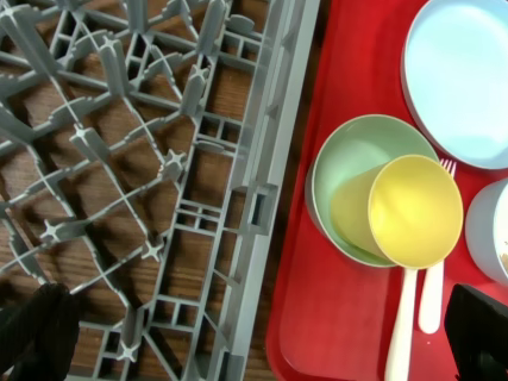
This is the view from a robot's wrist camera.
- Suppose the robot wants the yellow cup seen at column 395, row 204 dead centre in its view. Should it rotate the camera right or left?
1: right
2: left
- 1
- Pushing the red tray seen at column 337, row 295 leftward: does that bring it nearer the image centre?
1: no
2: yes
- 2
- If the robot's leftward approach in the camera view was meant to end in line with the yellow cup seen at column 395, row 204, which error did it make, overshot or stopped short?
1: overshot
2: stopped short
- 1
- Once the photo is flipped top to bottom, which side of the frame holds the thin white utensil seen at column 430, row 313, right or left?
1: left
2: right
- 2
